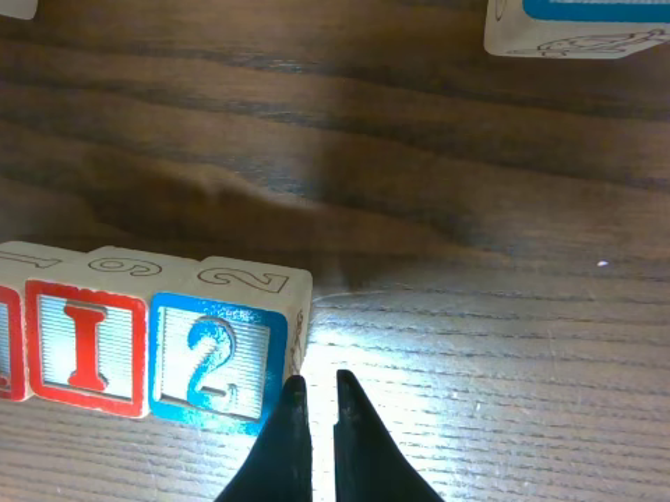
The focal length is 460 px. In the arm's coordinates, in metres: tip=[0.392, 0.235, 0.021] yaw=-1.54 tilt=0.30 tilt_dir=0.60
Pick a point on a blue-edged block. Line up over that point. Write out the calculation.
Blue-edged block: pixel (249, 371)
Where the gripper would land: (325, 360)
Error right in the picture ≈ -0.012 m
Error up in the picture ≈ 0.010 m, after correcting for the viewing angle (in raw pixels, the point is below the landing spot)
Picture right, in the arm's axes = (cos(yaw), sin(yaw)) = (cos(-1.54), sin(-1.54)) = (0.031, -1.000)
Picture up, in the arm's axes = (-sin(yaw), cos(yaw)) = (1.000, 0.031)
Move = error right × picture right + error up × picture up = -0.012 × (0.031, -1.000) + 0.010 × (1.000, 0.031) = (0.010, 0.012) m
New position = tip + move = (0.392, 0.235) + (0.010, 0.012) = (0.402, 0.247) m
Distance to move = √(0.010² + 0.012²) = 0.016 m
Lined up already (within 0.02 m)? 0.016 < 0.02, so yes
